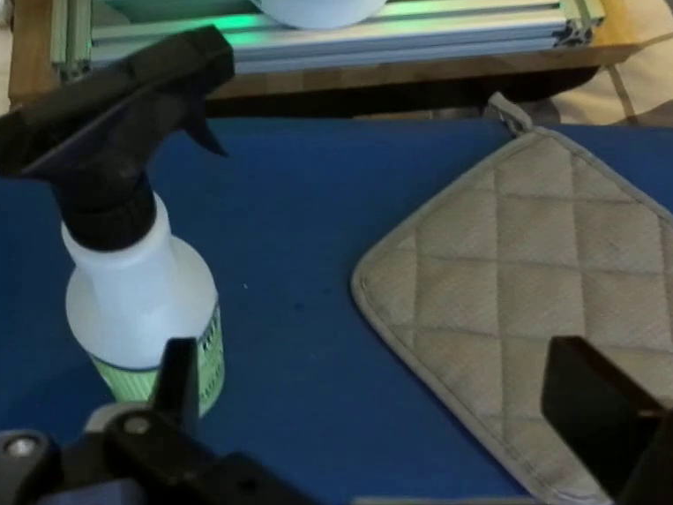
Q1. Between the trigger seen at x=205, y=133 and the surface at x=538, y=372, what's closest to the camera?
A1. The trigger seen at x=205, y=133.

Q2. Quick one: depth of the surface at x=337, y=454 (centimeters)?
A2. 38.5 cm.

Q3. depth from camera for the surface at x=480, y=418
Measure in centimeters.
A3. 39.9 cm.

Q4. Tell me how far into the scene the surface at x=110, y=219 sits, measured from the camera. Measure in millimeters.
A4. 216 mm.

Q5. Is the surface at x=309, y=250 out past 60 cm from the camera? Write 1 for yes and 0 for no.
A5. 0

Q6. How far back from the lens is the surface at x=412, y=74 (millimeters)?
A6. 686 mm.

